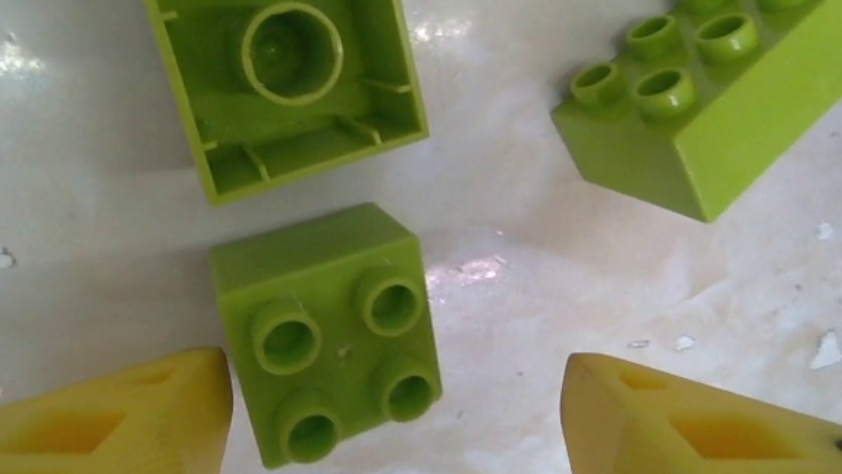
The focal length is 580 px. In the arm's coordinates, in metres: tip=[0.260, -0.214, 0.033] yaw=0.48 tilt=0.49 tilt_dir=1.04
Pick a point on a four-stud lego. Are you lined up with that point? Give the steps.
Four-stud lego: at (326, 332)
Spot straight below the gripper: (397, 379)
Error right in the image: about -0.011 m
Error up in the image: about 0.010 m
Image right, in the arm's axes = (cos(yaw), sin(yaw)) = (cos(0.48), sin(0.48)) = (0.887, 0.462)
Image up, in the arm's axes = (-sin(yaw), cos(yaw)) = (-0.462, 0.887)
Move = error right * image right + error up * image up = -0.011 * (0.887, 0.462) + 0.010 * (-0.462, 0.887) = (-0.014, 0.004) m
New position = tip + move = (0.260, -0.214) + (-0.014, 0.004) = (0.246, -0.210) m
Distance to move = sqrt((-0.014)^2 + 0.004^2) = 0.015 m
Lined up (within 0.02 m)? 0.015 < 0.02, so yes
